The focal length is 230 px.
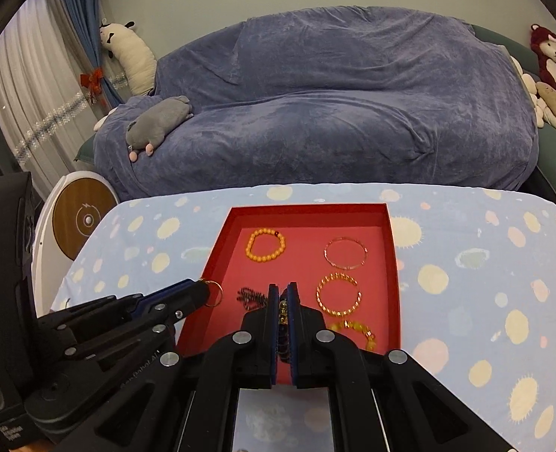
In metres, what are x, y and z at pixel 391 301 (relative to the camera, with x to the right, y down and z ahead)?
(0.131, 0.086, 0.238)

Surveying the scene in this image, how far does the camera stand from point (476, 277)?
0.759 feet

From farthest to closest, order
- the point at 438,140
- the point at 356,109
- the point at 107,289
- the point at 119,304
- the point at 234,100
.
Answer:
the point at 234,100 → the point at 356,109 → the point at 438,140 → the point at 107,289 → the point at 119,304

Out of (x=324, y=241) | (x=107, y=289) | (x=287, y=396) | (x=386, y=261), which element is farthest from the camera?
(x=107, y=289)

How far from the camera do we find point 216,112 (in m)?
1.122

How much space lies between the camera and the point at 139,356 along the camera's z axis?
0.226 ft

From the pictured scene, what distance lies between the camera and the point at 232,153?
0.866 m

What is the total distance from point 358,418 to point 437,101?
1084 mm

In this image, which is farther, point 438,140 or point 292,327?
point 438,140

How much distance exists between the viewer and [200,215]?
0.463 metres

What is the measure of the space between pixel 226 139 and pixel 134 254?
60.4 centimetres

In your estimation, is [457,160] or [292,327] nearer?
[292,327]

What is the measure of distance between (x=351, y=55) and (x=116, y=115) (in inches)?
52.54

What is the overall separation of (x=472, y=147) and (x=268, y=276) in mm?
863

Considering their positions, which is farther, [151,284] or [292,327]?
[151,284]

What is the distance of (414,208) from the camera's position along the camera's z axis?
1.132 feet

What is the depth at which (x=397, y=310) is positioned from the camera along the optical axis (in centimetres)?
20.3

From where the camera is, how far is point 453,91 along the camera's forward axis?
68.1 cm

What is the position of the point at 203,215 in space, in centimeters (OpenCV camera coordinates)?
(-15.3, -2.2, 46.0)

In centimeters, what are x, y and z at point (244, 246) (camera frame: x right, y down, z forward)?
(-5.4, 3.3, 37.1)

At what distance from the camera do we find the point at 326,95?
89.4cm

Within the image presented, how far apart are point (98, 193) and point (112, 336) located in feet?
4.224

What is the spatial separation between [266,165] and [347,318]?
704 mm
